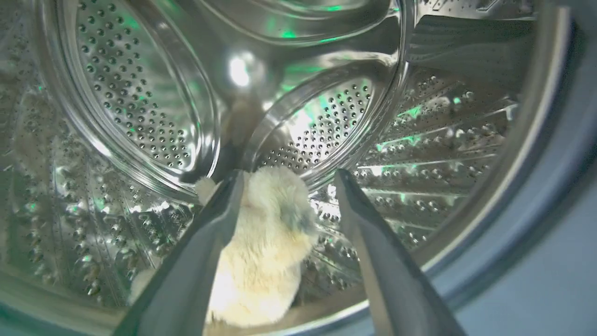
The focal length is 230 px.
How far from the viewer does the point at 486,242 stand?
136 mm

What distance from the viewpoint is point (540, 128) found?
4.42 inches

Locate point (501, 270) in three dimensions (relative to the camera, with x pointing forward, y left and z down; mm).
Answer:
(129, -123, 64)

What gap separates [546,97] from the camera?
0.354ft

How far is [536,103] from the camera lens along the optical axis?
112 mm

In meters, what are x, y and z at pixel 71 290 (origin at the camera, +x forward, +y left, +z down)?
(0.144, 0.147, 0.085)

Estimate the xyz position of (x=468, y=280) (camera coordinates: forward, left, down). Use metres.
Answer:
(0.143, -0.113, 0.077)

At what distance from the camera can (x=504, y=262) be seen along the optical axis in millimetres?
128

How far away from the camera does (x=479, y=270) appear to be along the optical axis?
0.139 metres

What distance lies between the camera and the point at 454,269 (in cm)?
14.8

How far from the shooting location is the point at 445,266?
15.2cm

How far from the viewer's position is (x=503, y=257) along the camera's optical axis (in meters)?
0.129
